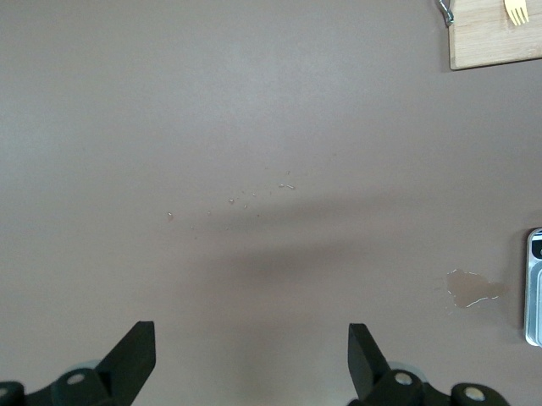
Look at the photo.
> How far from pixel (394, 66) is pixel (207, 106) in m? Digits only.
0.285
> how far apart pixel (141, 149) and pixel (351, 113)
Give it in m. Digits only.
0.331
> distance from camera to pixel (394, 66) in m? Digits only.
0.481
